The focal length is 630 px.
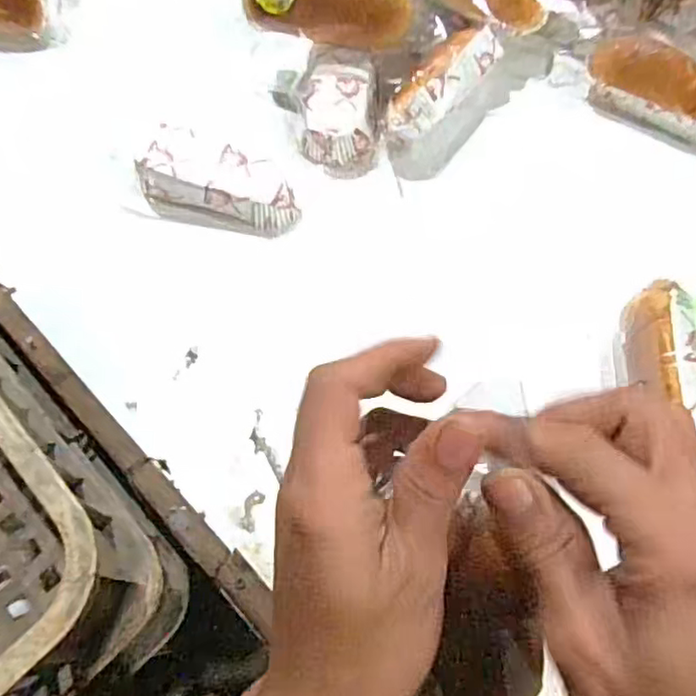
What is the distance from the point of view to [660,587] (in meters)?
0.17

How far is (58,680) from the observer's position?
1.164 feet

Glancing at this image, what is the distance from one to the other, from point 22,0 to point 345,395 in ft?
2.18

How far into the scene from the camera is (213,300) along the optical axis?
1.743ft

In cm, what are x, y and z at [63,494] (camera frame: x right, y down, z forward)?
(-14.2, 7.3, 31.7)

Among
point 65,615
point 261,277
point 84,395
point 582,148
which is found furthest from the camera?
point 582,148

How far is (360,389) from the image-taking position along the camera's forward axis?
21.9cm

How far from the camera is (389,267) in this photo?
56.0 cm

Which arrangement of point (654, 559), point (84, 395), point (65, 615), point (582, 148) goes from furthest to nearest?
1. point (582, 148)
2. point (84, 395)
3. point (65, 615)
4. point (654, 559)

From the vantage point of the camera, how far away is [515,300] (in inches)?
21.30

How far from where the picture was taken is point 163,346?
0.51 m

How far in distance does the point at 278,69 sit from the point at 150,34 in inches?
6.61

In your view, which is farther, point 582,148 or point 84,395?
point 582,148

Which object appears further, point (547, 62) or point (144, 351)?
point (547, 62)

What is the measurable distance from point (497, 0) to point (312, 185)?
0.25m

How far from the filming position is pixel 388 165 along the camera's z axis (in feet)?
1.90

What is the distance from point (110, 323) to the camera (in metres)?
0.52

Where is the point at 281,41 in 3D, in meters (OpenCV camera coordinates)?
(-0.071, -0.326, 0.675)

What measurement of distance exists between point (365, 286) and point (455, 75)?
20.6cm

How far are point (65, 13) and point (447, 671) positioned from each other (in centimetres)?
76.5

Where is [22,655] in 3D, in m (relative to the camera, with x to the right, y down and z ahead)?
(-0.148, 0.140, 0.289)

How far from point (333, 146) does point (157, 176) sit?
15.6 cm

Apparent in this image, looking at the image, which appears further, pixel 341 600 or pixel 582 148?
pixel 582 148
